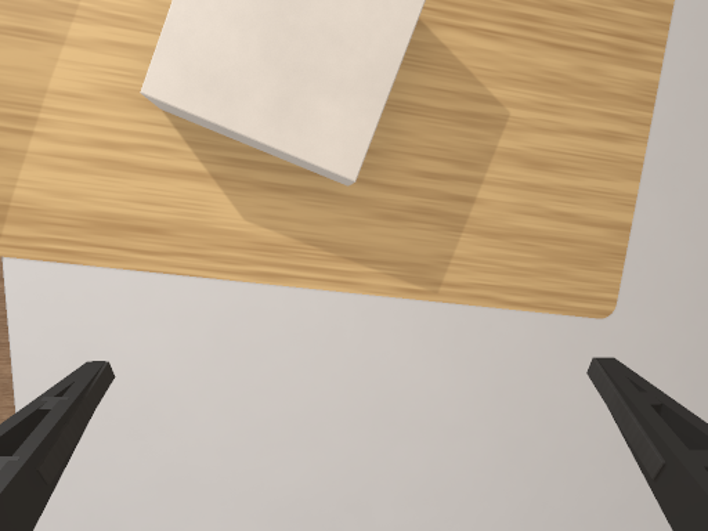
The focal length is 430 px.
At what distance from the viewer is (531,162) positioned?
0.360 m

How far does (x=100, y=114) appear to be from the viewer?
1.024 feet

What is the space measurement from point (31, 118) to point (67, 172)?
0.043 m

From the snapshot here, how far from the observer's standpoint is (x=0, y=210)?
0.311 m

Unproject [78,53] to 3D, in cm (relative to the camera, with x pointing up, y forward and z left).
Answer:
(14.9, 30.6, 19.4)

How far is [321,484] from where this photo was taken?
0.369 metres

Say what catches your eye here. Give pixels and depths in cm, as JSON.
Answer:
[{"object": "box", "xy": [284, 73], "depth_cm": 28.4}]

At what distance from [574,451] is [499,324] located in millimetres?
145

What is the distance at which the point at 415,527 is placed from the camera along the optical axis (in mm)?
386

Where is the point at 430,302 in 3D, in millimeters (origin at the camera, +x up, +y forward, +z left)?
(-31, 363, -64)

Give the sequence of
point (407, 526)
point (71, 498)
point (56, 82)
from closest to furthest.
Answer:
point (56, 82), point (71, 498), point (407, 526)

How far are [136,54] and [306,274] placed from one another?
0.200m

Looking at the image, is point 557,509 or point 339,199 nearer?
point 339,199

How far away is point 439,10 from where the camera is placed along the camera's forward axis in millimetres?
336

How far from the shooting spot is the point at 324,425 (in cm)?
36.3

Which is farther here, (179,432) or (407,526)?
(407,526)

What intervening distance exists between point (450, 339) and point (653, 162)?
233 millimetres

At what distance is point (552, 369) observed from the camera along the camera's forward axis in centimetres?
38.6
